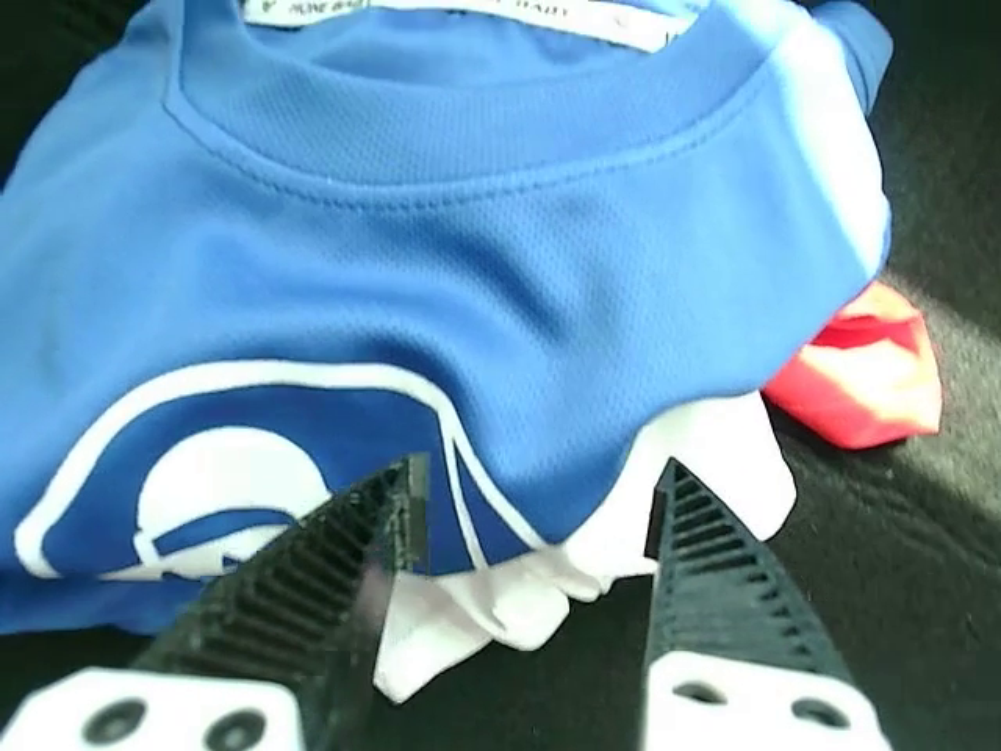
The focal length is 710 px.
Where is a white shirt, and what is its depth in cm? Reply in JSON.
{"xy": [516, 603], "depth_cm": 20.8}
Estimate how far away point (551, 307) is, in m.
0.15
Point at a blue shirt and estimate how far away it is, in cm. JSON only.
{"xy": [390, 265], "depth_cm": 15.4}
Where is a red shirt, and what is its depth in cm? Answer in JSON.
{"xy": [861, 376], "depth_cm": 21.0}
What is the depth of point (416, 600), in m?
0.23
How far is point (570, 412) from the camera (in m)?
0.15
